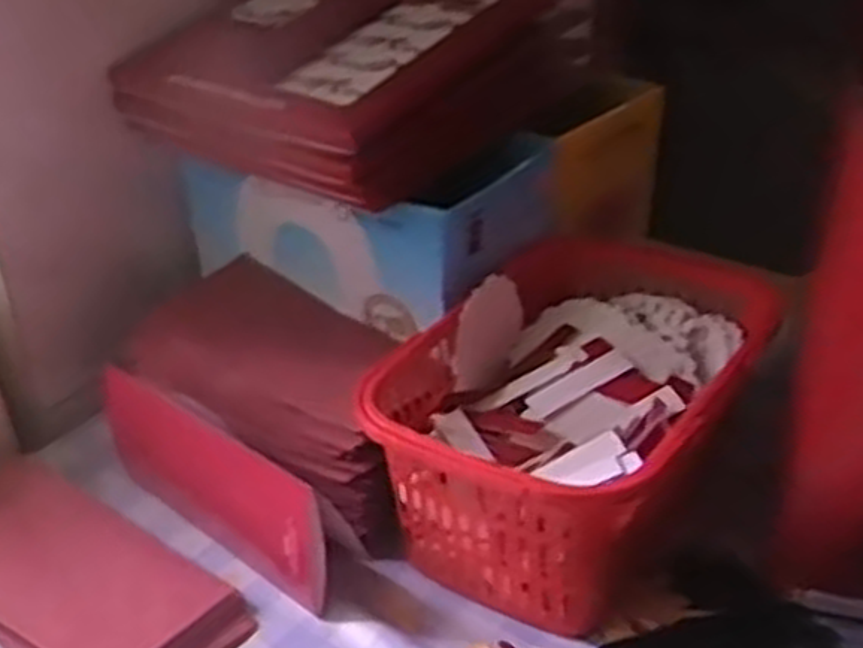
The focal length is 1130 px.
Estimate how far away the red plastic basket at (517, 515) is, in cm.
59.5
